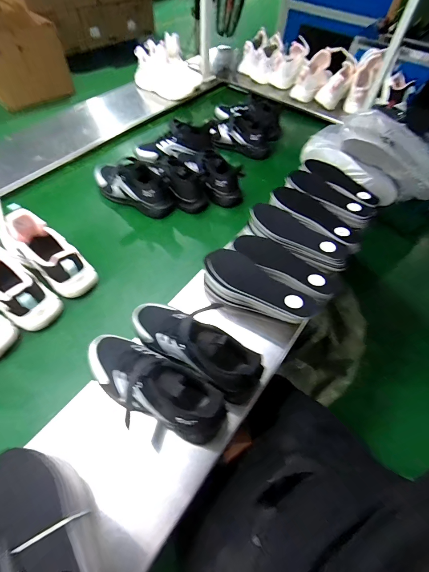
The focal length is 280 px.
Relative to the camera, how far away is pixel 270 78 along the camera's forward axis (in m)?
1.172

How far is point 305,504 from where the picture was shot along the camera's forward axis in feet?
0.946

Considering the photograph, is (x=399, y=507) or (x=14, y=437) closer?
(x=399, y=507)

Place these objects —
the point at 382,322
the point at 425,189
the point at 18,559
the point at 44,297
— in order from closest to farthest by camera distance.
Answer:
the point at 18,559, the point at 44,297, the point at 425,189, the point at 382,322

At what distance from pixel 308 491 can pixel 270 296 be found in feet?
0.968

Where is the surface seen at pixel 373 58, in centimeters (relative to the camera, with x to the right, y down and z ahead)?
(52.3, -74.9, 93.8)

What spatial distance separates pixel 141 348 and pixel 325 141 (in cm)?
73.7

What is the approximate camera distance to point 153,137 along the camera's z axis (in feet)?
2.719

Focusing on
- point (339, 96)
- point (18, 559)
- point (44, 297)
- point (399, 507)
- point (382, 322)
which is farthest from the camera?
point (382, 322)

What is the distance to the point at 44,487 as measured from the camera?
353mm

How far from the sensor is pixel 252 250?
593 millimetres

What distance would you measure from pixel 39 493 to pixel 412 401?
58.67 inches

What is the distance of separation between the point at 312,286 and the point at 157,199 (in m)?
0.431

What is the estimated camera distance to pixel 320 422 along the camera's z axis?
1.596 ft

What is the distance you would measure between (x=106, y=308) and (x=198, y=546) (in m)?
0.422

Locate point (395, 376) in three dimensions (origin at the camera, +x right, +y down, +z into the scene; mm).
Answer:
(822, 413, 1289)

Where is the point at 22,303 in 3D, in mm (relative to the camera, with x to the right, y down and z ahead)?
(-326, 30, 483)

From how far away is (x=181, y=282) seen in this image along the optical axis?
642mm

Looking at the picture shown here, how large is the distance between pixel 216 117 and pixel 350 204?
25.06 inches

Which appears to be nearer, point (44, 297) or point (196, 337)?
point (196, 337)

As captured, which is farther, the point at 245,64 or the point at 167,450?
the point at 245,64

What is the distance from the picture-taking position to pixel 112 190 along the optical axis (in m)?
0.748

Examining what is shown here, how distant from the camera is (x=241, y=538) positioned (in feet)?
1.062
